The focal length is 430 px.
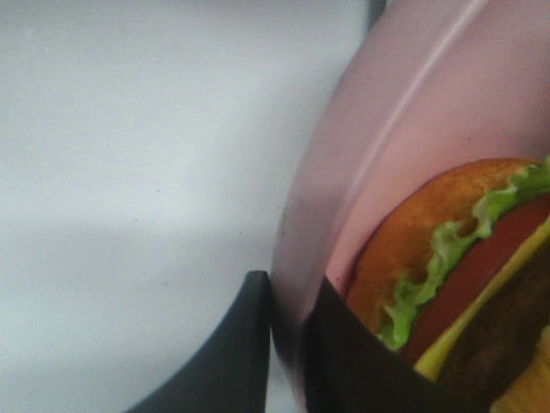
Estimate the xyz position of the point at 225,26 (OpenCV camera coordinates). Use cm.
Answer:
(-2.3, -7.6, 20.1)

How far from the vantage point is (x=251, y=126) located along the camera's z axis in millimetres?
213

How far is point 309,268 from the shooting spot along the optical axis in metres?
0.09

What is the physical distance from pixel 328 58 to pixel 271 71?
0.03 metres

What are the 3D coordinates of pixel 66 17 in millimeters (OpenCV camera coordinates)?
(-82, -68, 170)

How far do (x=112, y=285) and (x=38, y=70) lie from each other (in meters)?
0.09

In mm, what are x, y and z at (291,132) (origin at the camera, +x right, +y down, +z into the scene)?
(9, -30, 224)

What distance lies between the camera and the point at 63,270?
0.18m

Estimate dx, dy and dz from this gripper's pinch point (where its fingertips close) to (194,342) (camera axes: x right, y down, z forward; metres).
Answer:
(-0.040, 0.044, 0.093)

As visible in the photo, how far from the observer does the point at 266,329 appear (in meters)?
0.10

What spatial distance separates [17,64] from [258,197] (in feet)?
0.38

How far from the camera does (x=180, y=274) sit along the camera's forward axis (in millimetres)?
206

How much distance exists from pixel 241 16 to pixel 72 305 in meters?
0.15

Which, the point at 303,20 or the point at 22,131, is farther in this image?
the point at 303,20

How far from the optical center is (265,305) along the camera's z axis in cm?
9.9

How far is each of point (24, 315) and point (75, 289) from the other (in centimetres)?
2.1

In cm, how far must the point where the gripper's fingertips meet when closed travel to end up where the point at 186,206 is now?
9.6

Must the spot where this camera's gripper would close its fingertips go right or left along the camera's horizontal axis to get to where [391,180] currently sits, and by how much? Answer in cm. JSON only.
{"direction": "right", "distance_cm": 3.7}

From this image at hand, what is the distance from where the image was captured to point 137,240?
195mm

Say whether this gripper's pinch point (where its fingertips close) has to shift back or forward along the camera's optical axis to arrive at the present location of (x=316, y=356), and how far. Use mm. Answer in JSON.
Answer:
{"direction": "back", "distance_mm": 38}

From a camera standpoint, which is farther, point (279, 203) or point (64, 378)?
point (279, 203)

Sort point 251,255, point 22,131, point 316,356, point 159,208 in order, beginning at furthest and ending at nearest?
point 251,255
point 159,208
point 22,131
point 316,356

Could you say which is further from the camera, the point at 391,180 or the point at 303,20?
the point at 303,20

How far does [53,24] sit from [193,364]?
15.1cm

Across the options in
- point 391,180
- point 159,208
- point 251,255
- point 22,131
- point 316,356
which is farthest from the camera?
point 251,255

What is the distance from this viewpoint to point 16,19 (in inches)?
6.40

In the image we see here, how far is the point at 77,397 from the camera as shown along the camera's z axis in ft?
0.63
